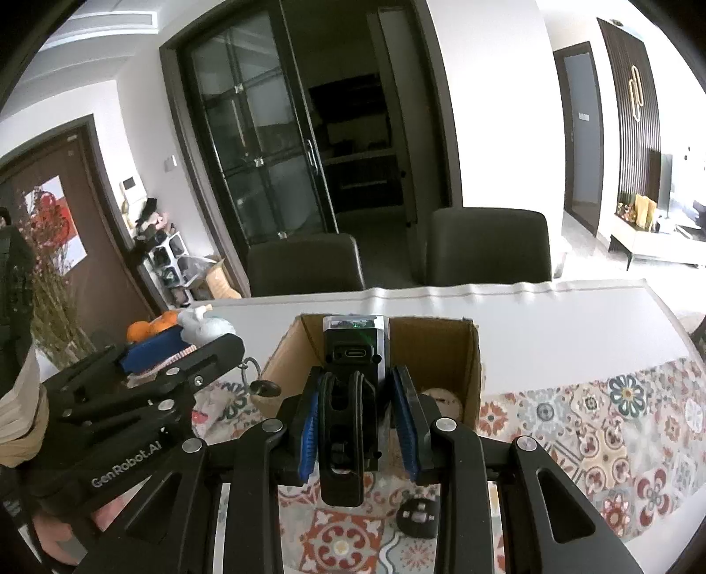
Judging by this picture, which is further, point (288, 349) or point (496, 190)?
point (496, 190)

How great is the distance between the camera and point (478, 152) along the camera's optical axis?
1060mm

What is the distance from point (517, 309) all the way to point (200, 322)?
555 millimetres

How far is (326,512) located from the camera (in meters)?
0.28

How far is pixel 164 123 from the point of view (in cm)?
114.1

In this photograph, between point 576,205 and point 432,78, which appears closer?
point 432,78

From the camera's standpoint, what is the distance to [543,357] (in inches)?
15.30

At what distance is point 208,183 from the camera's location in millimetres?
1456

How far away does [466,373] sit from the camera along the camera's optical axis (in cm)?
33.7

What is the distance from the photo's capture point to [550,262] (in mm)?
636

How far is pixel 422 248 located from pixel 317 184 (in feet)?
2.49

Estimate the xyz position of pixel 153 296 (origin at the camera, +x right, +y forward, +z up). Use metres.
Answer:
(-1.574, 1.670, 0.063)

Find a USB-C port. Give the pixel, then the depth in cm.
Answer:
[353, 353], 11.2 cm

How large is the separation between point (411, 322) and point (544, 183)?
1329 mm

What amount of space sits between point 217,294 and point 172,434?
1.91 m

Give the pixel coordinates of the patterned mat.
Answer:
(596, 424)

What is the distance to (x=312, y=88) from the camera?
2.35 meters

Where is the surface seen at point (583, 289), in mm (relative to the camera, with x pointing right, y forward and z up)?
(546, 486, 35)
